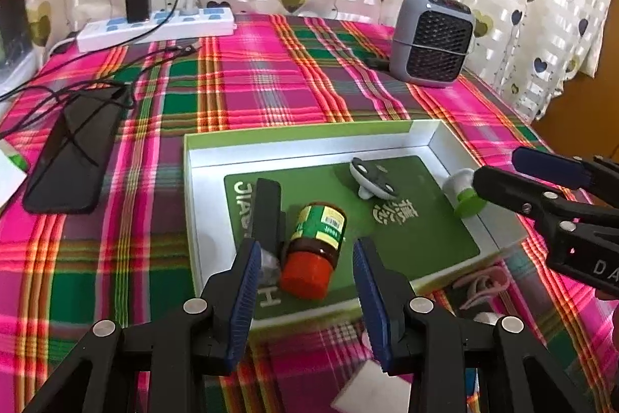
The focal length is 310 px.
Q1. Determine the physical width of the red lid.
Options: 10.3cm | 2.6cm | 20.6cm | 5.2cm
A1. 2.6cm

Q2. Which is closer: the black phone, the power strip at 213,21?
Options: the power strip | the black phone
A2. the black phone

